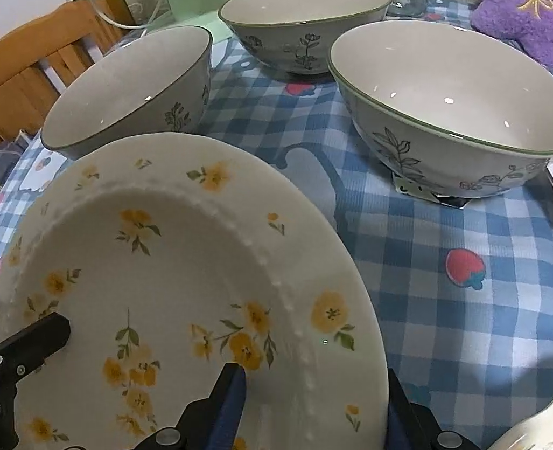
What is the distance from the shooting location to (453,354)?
0.13 m

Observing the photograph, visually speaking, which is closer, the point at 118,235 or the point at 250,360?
the point at 250,360

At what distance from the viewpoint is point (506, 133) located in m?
0.15

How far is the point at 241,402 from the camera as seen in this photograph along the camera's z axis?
0.330ft

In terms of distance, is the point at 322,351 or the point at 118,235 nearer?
the point at 322,351

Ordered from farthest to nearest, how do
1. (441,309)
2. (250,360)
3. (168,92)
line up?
(168,92) → (441,309) → (250,360)

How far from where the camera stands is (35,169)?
11.15 inches

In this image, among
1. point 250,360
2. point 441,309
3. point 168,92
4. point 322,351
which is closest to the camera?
point 322,351

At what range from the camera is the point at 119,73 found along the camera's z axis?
22.4 cm

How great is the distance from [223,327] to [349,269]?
0.188 feet

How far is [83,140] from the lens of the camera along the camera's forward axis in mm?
153

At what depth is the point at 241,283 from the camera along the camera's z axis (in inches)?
4.78

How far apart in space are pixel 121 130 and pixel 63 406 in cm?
14.1

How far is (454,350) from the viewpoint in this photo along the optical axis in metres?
0.13

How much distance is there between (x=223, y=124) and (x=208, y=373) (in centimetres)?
17.7

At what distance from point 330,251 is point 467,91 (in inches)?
5.64

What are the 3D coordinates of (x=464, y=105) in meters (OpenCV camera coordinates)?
(0.107, -0.076, 0.166)

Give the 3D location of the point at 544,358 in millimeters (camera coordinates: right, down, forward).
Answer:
(130, 58, 112)

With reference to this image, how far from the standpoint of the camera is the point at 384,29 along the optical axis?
16.3 centimetres

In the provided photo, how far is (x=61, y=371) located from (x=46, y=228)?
0.07 metres

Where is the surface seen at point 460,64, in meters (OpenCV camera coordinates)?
(0.104, -0.103, 0.161)

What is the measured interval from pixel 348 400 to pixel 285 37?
203 mm

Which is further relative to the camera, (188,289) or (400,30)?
(400,30)
